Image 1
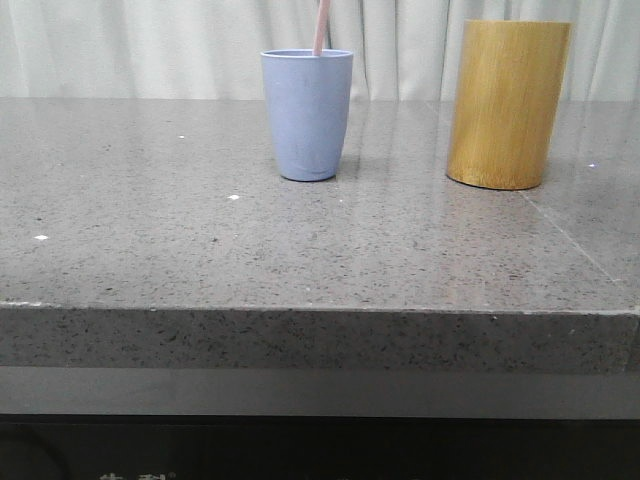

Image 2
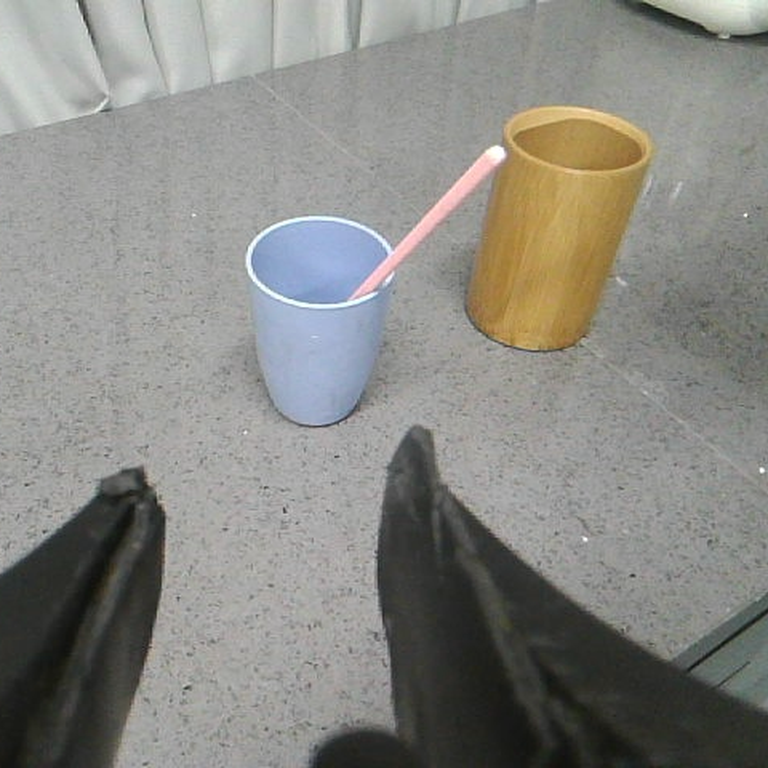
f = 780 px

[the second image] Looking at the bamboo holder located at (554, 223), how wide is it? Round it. Width-wise, the bamboo holder located at (554, 223) comes in at 8cm.
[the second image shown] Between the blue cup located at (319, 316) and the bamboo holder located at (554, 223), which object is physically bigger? Comparing the real dimensions of the bamboo holder located at (554, 223) and the blue cup located at (319, 316), the bigger is the bamboo holder.
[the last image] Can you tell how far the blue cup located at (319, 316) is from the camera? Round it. Measured from the camera, the blue cup located at (319, 316) is 38cm away.
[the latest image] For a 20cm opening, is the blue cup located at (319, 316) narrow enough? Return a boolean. True
